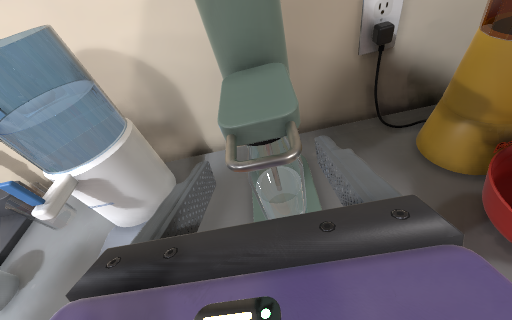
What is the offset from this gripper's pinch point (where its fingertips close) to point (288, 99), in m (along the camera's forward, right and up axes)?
(0.021, 0.025, 0.059)

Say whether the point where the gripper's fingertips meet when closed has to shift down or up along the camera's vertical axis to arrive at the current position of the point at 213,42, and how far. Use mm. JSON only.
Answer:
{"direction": "up", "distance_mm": 147}

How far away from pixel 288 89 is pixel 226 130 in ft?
0.245

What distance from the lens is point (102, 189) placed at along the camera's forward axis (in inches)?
15.50

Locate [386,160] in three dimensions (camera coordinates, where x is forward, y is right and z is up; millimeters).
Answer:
(456, 271, -1)

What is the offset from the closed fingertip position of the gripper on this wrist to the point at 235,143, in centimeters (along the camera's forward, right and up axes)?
(1.3, -2.4, 1.7)

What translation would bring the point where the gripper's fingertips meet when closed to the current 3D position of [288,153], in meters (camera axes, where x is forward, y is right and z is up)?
(-0.015, 0.019, 0.007)

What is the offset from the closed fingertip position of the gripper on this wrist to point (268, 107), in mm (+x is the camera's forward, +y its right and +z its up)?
(20, 6, 51)

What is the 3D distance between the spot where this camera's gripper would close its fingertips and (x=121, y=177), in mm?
334

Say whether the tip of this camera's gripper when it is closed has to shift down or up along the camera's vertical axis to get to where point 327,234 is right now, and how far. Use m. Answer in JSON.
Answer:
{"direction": "down", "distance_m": 0.019}

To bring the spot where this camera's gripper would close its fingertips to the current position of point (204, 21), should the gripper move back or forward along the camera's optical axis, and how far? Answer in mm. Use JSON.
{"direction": "forward", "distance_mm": 74}

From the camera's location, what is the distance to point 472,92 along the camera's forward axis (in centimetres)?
32.5

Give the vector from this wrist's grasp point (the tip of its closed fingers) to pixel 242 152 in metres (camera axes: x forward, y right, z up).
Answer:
(0.391, -0.041, 0.021)

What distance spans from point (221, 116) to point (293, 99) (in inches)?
2.77

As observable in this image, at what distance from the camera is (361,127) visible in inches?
21.14

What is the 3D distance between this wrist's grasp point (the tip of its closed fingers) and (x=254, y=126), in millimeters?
36

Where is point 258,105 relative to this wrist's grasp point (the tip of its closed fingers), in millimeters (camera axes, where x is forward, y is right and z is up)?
(26, -4, 54)

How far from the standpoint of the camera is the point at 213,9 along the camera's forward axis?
9.33 inches

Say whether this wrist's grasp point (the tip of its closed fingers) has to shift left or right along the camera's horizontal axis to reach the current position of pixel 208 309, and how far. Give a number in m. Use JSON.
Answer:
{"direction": "left", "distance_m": 0.016}

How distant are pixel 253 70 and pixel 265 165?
148 millimetres
